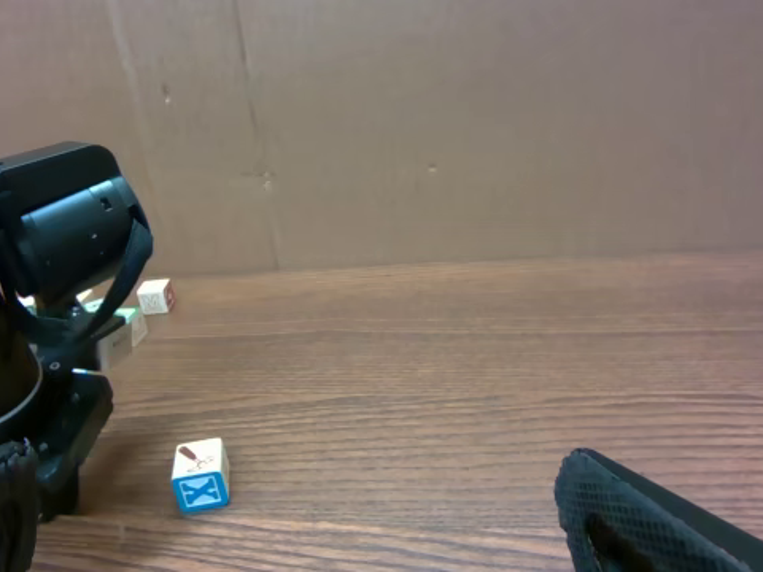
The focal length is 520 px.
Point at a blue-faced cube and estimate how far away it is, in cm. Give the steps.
Pixel: (201, 483)
Edges: (194, 443), (206, 508)
Apparent size = sqrt((206 - 194)**2 + (508 - 443)**2) = 66 px
Physical size ~ 4.1 cm
Distance = focal length * physical size / apparent size = 520 * 4.1 / 66 = 32.3 cm
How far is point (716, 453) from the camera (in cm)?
31.3
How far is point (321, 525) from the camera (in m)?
0.303
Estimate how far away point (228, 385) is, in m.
0.445
